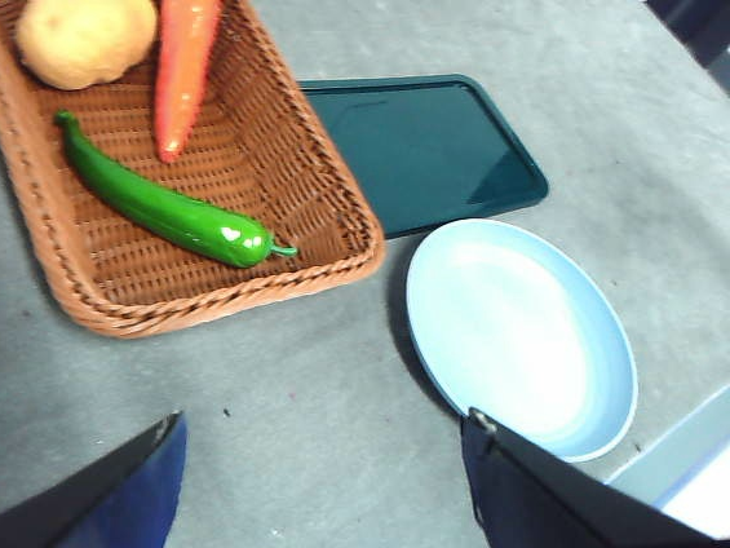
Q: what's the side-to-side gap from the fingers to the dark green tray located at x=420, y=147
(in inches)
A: right: 3.4 in
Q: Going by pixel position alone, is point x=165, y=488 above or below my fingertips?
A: below
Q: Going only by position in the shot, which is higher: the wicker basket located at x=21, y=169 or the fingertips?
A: the wicker basket located at x=21, y=169
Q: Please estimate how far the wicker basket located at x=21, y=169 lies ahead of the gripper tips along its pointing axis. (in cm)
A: ~19.0 cm
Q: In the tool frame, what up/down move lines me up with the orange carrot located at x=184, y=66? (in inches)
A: up: 3.4 in
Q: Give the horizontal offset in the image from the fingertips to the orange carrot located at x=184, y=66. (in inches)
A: left: 3.8 in
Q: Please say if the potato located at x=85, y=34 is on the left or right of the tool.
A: left
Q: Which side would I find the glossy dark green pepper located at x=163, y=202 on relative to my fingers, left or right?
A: left
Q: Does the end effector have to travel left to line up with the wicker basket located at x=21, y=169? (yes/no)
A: yes
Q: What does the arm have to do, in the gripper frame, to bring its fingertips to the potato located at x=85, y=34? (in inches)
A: left: 5.9 in, then up: 4.1 in, then forward: 11.4 in
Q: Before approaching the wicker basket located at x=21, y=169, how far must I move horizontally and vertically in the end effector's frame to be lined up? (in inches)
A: left: 6.1 in, then up: 1.3 in
